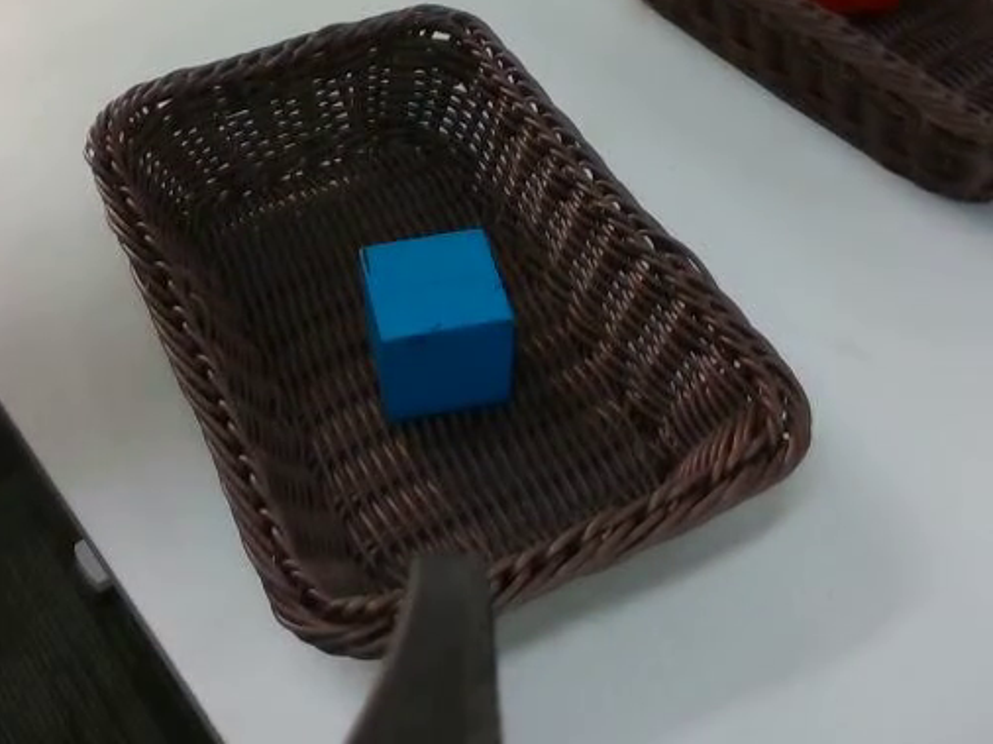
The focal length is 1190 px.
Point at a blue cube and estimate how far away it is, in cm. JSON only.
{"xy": [438, 320], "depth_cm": 44.1}
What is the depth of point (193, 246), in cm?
54.1
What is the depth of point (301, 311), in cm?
51.7
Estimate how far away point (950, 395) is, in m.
0.482
